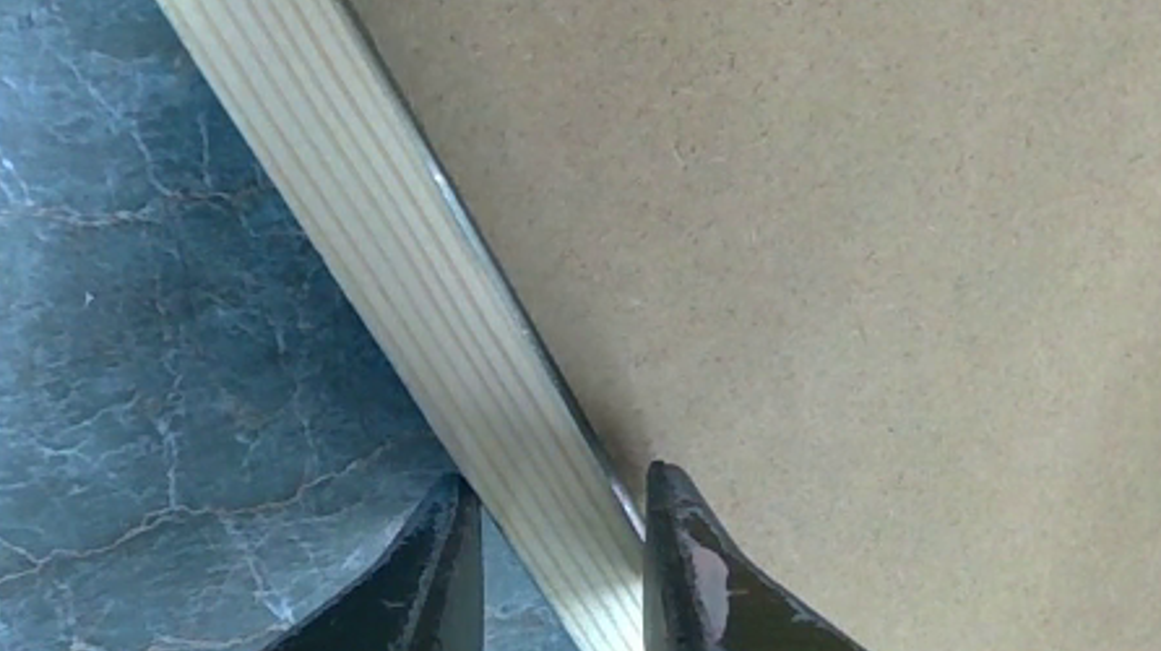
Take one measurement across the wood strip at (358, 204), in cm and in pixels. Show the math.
Actual span ≈ 1.6 cm
Edges: (309, 236), (432, 157)
Apparent span = √((432 − 309)² + (236 − 157)²) = 146 px
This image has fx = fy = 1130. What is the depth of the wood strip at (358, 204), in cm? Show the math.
Depth = focal length × actual span / apparent span = 1130 × 1.6 / 146 = 12.4 cm
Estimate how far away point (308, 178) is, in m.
0.12
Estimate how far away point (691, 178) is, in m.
0.15
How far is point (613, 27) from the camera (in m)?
0.14
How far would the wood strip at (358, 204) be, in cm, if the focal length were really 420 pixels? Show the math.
Depth = focal length × actual span / apparent span = 420 × 1.6 / 146 = 4.6 cm
